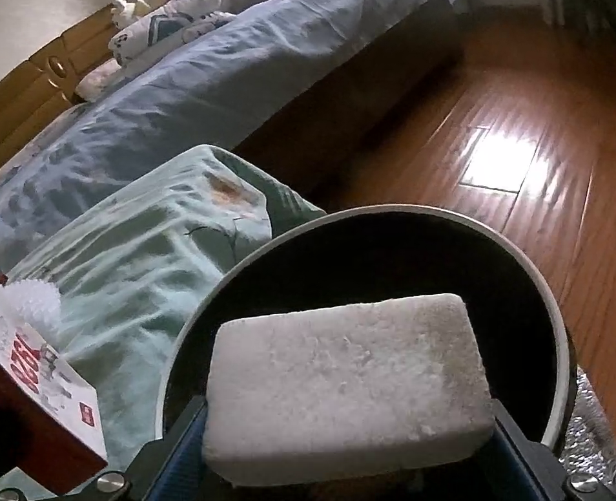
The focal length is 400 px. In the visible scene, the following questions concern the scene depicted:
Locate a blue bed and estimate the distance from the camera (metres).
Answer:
(230, 78), 0.733 metres

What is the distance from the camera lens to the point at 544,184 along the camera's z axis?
31.48 inches

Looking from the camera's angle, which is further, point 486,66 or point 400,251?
point 486,66

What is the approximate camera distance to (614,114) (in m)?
0.87

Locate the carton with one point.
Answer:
(10, 388)

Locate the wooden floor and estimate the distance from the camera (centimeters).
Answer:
(559, 155), 84.5 centimeters

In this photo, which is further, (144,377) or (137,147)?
(137,147)

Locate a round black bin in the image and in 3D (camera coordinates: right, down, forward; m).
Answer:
[540,304], at (0.093, 0.020, 0.139)

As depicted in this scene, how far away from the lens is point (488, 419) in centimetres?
8.0

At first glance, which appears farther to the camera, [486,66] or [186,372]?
[486,66]

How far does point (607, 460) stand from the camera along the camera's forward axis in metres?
0.24

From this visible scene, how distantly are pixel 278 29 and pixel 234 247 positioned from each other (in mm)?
728

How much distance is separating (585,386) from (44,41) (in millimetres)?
2946

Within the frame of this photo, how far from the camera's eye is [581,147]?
0.83 meters

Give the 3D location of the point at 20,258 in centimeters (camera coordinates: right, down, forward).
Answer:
(-46.4, -0.1, 51.6)

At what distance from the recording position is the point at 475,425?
0.262 feet

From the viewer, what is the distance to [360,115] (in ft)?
3.54

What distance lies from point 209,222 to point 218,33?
780mm

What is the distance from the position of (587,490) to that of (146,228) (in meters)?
0.31

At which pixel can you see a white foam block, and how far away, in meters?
[347, 384], 0.095 meters

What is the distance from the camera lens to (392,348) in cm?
10.0

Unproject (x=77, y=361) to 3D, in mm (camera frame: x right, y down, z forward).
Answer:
(-144, 63, 209)
